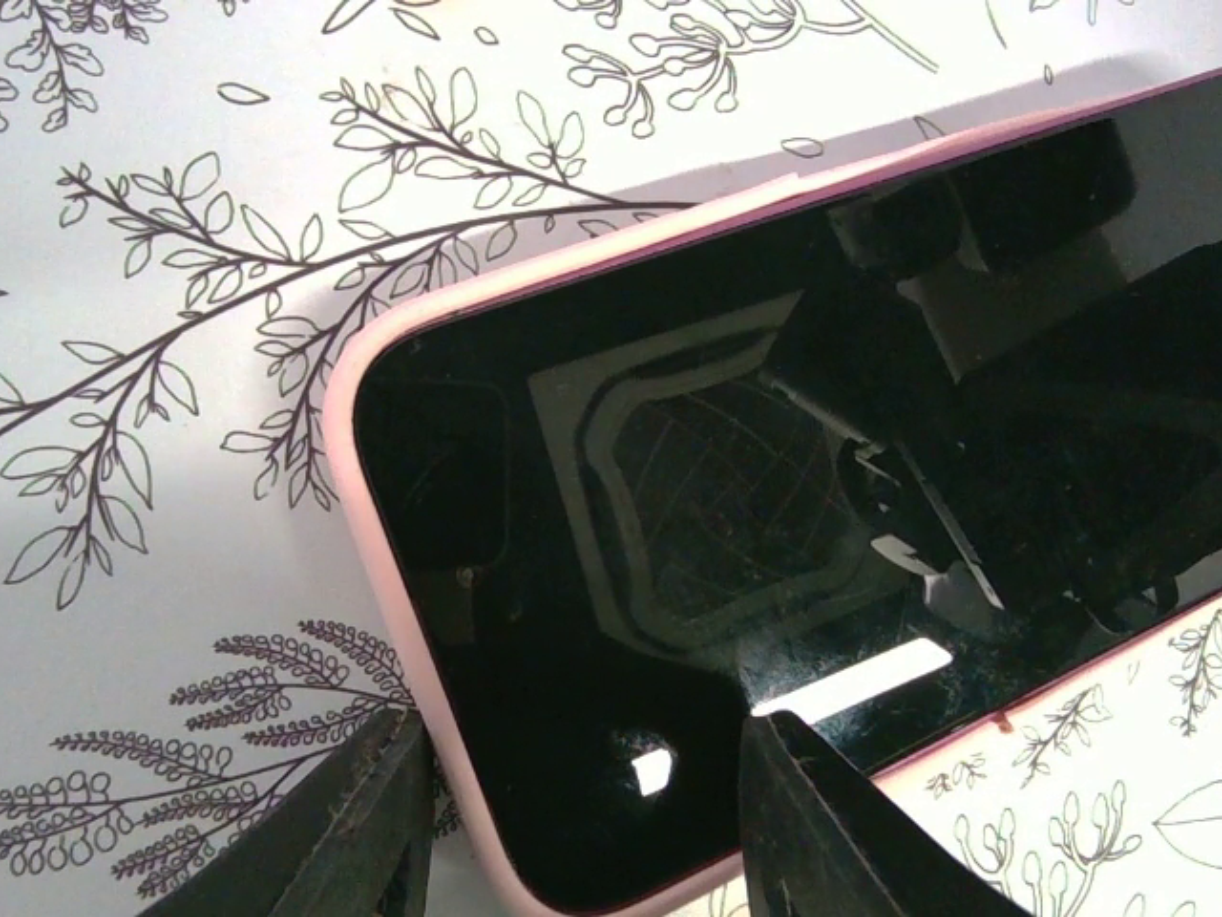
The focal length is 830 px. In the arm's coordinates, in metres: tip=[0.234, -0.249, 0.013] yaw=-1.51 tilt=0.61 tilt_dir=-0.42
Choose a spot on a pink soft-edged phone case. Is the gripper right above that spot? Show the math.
Pink soft-edged phone case: at (367, 554)
Where the gripper would land: (588, 755)
Error right in the image ≈ -0.025 m
Error up in the image ≈ 0.024 m
Image right, in the arm's axes = (cos(yaw), sin(yaw)) = (cos(-1.51), sin(-1.51)) = (0.061, -0.998)
Image up, in the arm's axes = (-sin(yaw), cos(yaw)) = (0.998, 0.061)
Move = error right · image right + error up · image up = -0.025 · (0.061, -0.998) + 0.024 · (0.998, 0.061) = (0.022, 0.026) m
Target = tip + move = (0.234, -0.249) + (0.022, 0.026) = (0.256, -0.223) m
Length of the move = √(0.022² + 0.026²) = 0.034 m
Lined up (within 0.02 m)? 0.034 ≥ 0.02, so no
